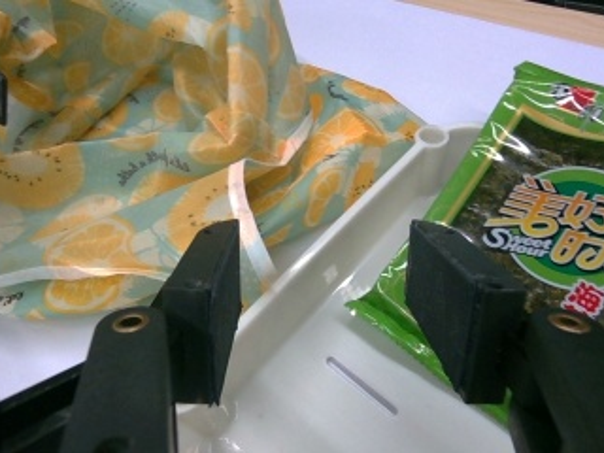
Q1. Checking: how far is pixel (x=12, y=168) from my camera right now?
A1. 19.3 centimetres

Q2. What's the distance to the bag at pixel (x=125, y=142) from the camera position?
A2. 20.5 centimetres

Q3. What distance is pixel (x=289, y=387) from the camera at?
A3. 17.5 centimetres

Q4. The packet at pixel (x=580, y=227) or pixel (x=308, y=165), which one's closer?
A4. the packet at pixel (x=580, y=227)

